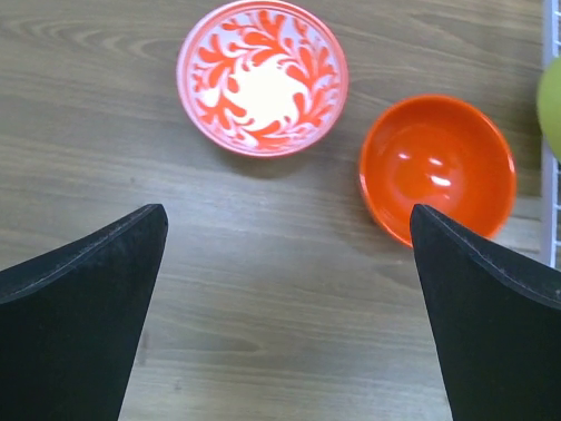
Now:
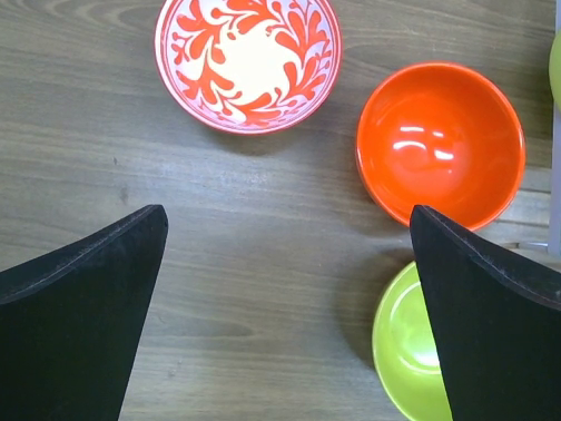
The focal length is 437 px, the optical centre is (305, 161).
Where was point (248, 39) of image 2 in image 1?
[261, 71]
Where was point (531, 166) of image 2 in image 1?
[522, 194]
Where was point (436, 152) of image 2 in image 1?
[434, 178]
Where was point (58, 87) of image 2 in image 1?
[83, 111]
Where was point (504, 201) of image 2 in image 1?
[498, 224]
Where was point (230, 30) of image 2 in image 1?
[245, 62]
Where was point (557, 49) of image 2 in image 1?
[544, 86]
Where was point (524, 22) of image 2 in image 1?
[515, 62]
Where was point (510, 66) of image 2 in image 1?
[502, 101]
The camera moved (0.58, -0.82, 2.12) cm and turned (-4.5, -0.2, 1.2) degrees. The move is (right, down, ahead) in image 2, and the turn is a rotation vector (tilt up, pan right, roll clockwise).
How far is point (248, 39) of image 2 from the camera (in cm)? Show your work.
Same point in image 1: (261, 71)
Lens distortion: small
With the camera's turn undone = (261, 71) rotated by (4.5, 0.2, -1.2) degrees = (259, 36)
Parallax in x = 259 − 248 = 11 px
Pixels from centre = 259 − 305 = -46 px
Depth = (focal length × move right − pixels from centre × move ahead) / parallax = (437 × 0.58 − (-46) × 2.12) / 11 = (253.46 − (-97.52)) / 11 = 350.98 / 11 = 31.9 cm
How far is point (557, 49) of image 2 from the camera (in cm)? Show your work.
Same point in image 1: (544, 86)
Lens distortion: small
With the camera's turn undone = (544, 86) rotated by (4.5, 0.2, -1.2) degrees = (548, 45)
Parallax in x = 548 − 557 = -9 px, too small to triangulate
Estimated depth ≈ 28.6 cm
